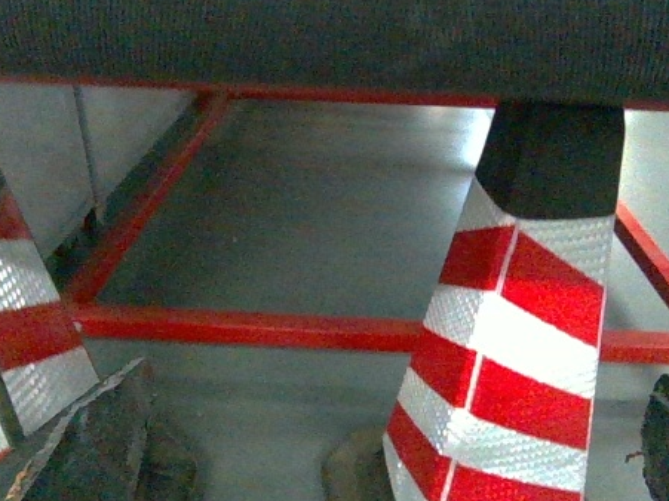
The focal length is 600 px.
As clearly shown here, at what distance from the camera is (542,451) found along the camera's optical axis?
610 mm

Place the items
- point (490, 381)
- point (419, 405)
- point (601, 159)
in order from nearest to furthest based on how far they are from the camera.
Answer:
1. point (601, 159)
2. point (490, 381)
3. point (419, 405)

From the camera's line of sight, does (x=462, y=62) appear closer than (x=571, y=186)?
Yes

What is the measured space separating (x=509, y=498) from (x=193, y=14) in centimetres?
61.7

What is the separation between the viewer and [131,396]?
96mm

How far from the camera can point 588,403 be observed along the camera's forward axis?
0.596m

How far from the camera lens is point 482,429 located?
586mm

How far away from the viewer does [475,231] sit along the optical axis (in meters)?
0.565

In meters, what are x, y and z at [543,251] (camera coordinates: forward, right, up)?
(0.517, 0.182, -0.001)

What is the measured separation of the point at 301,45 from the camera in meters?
0.176

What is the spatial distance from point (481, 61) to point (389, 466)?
68.3 cm

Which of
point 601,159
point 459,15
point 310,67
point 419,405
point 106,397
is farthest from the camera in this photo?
point 419,405

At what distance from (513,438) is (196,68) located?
0.536m

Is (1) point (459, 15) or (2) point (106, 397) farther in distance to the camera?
(1) point (459, 15)

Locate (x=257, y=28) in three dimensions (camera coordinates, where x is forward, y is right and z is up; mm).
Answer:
(164, -21, 60)

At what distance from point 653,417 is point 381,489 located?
768 millimetres

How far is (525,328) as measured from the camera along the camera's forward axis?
54.6 cm

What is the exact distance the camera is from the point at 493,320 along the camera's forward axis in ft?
1.774

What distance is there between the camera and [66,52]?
6.48 inches

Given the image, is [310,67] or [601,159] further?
[601,159]

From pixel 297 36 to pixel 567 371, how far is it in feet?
1.635

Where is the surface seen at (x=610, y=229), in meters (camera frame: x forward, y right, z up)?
(0.522, 0.243, 0.019)

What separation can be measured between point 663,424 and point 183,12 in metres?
0.140
